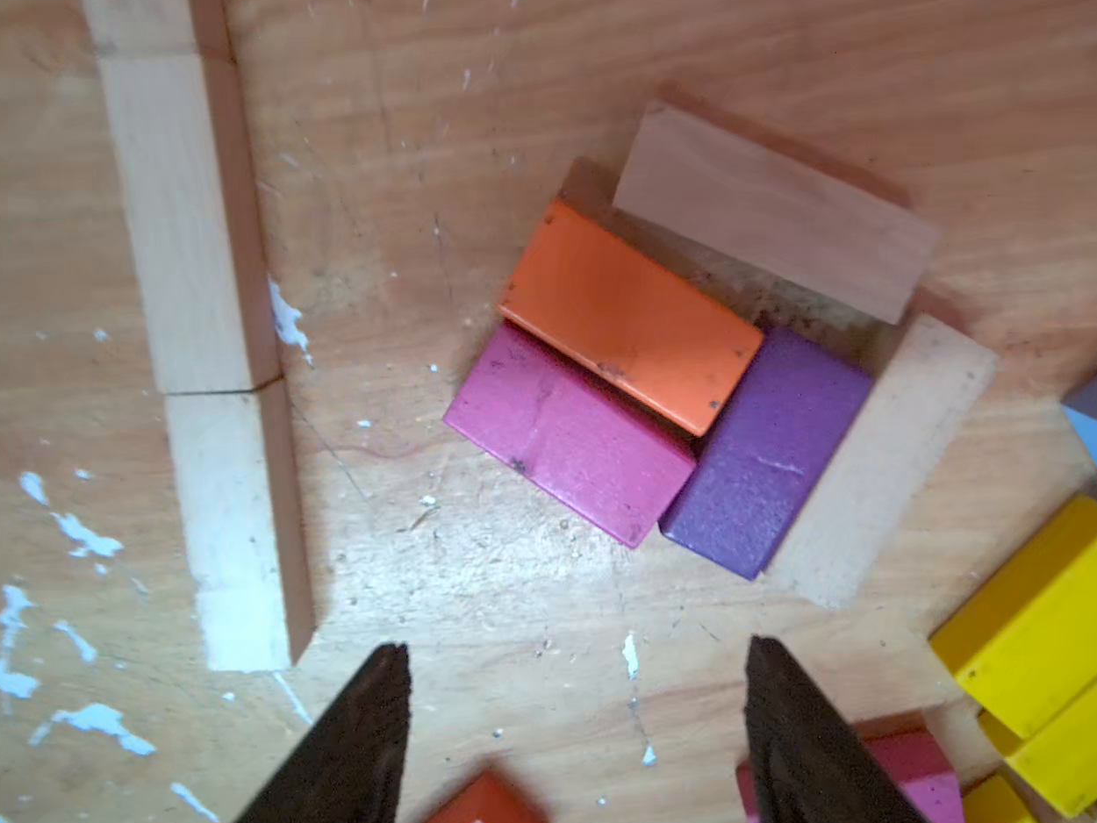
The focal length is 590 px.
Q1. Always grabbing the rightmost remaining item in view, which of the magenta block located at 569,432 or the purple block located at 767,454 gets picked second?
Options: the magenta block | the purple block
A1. the magenta block

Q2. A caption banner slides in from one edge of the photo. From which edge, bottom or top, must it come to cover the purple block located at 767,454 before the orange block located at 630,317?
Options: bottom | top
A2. bottom

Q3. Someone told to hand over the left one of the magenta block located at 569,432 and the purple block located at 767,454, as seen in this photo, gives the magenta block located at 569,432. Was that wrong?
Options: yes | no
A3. no

